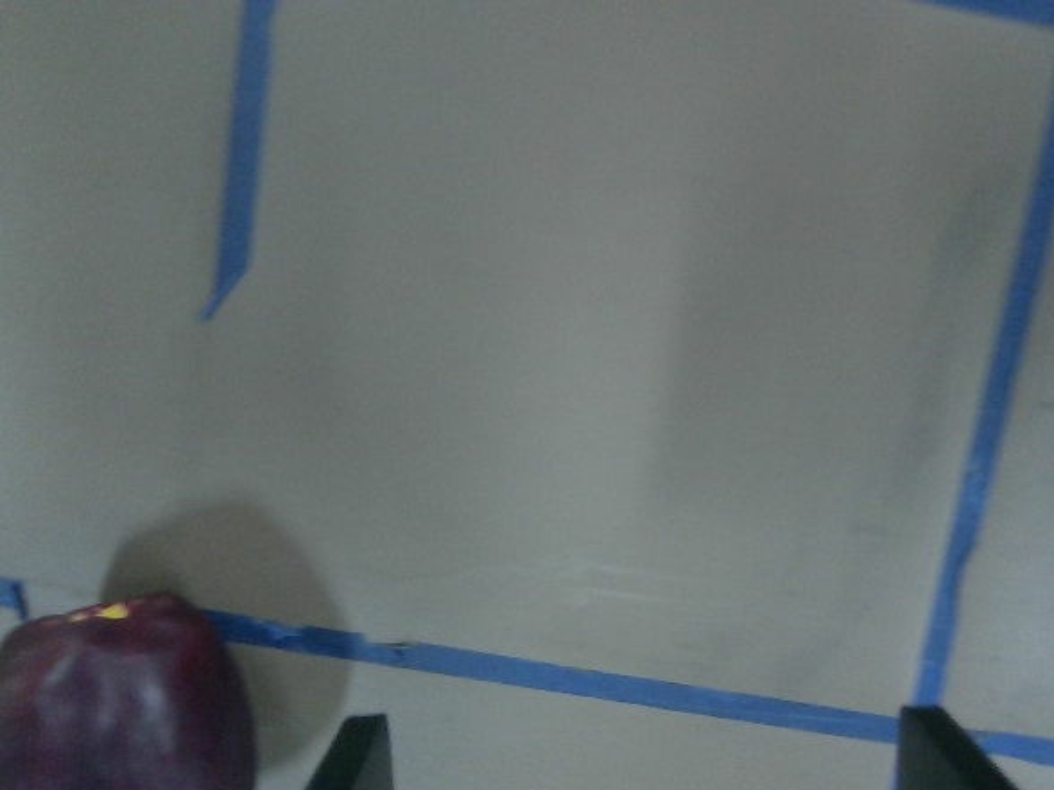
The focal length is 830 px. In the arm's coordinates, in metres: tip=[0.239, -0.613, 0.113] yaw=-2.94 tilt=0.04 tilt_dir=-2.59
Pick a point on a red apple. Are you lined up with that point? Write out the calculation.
Red apple: pixel (126, 715)
Where the gripper would land: (602, 572)
Offset right in the image ≈ -0.132 m
Offset up in the image ≈ -0.023 m
Image right, in the arm's axes = (cos(yaw), sin(yaw)) = (cos(-2.94), sin(-2.94)) = (-0.980, -0.200)
Image up, in the arm's axes = (-sin(yaw), cos(yaw)) = (0.200, -0.980)
Move = offset right * image right + offset up * image up = -0.132 * (-0.980, -0.200) + (-0.023) * (0.200, -0.980) = (0.125, 0.049) m
New position = tip + move = (0.239, -0.613) + (0.125, 0.049) = (0.364, -0.564) m
Length of the move = sqrt(0.125^2 + 0.049^2) = 0.134 m
Lined up (within 0.02 m)? 0.134 >= 0.02, so no
